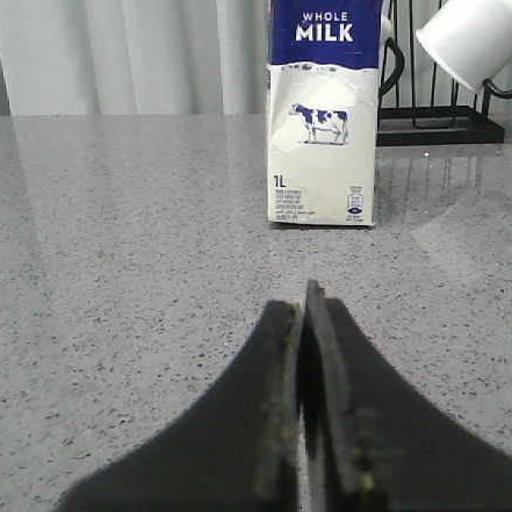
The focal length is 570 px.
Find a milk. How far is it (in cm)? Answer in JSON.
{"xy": [323, 94], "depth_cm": 36.6}
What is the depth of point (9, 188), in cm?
50.7
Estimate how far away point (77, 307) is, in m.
0.314
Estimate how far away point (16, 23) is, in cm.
75.2
